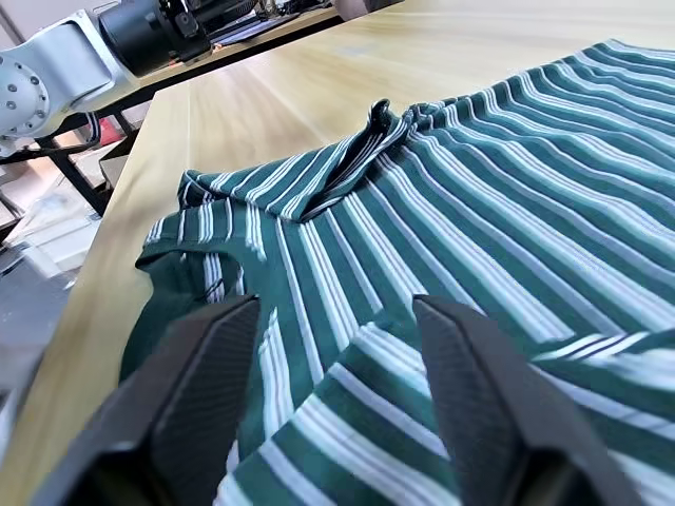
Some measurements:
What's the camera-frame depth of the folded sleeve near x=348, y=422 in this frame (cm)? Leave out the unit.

12.0

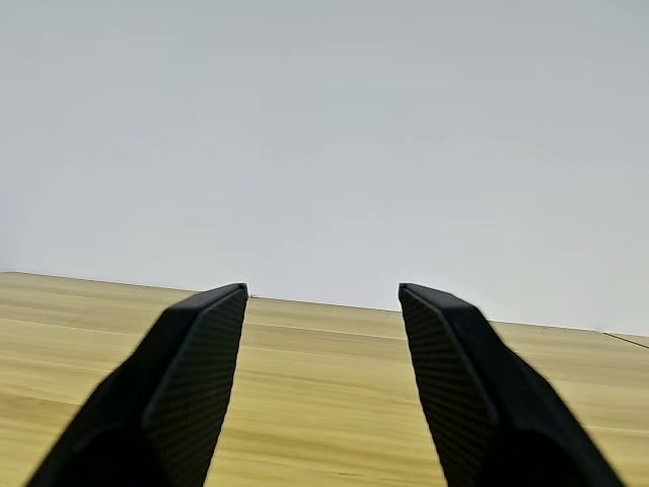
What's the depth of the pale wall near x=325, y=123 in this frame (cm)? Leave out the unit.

66.5

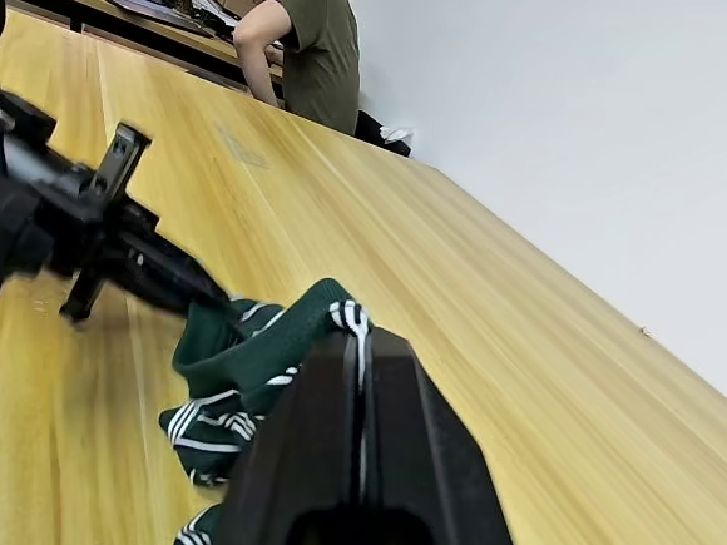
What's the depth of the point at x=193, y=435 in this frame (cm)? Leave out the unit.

19.0

